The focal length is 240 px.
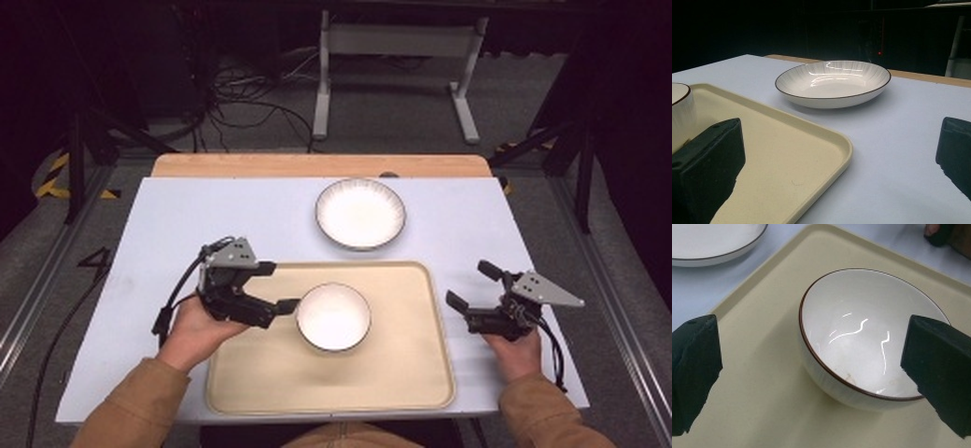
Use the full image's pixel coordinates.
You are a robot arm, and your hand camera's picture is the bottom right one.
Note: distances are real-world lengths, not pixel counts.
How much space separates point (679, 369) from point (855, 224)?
381mm

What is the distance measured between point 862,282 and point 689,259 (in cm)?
16.5

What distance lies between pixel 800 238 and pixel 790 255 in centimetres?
3.3

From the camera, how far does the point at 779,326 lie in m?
0.235

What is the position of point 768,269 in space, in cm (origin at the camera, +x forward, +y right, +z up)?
(27.0, -6.1, 7.6)

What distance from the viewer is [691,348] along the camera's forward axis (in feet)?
0.216

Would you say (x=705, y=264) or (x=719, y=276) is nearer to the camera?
(x=705, y=264)

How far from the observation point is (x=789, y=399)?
195 millimetres

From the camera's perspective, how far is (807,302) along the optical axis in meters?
0.187

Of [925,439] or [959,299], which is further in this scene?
[959,299]

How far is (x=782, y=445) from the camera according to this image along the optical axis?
17.4 cm

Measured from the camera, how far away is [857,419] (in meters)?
0.199

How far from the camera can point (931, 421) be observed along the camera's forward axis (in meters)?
0.213

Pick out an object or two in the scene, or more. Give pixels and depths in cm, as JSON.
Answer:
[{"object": "bowl", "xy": [871, 340], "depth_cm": 21.3}, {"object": "dish", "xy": [683, 232], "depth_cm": 28.3}]

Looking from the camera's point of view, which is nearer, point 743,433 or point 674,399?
point 674,399

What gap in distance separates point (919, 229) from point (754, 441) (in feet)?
1.335

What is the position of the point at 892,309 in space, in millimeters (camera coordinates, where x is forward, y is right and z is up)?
(210, 59, 22)

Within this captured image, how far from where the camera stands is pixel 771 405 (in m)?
0.188
